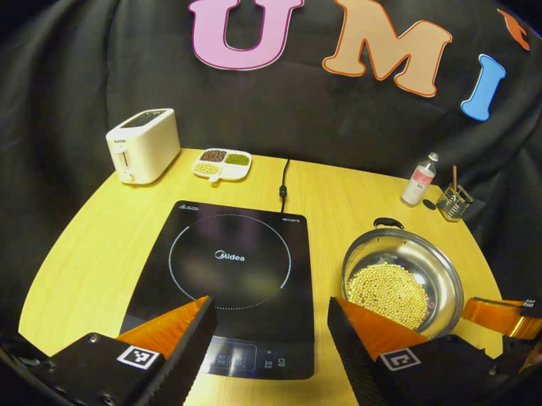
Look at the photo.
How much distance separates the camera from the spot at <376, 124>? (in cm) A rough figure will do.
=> 59 cm
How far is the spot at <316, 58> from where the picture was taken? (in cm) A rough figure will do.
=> 46 cm
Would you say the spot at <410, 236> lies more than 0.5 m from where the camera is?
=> No
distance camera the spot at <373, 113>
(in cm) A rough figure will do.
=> 57 cm
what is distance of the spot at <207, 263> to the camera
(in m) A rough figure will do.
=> 0.33 m
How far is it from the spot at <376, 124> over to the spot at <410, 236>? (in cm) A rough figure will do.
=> 40 cm
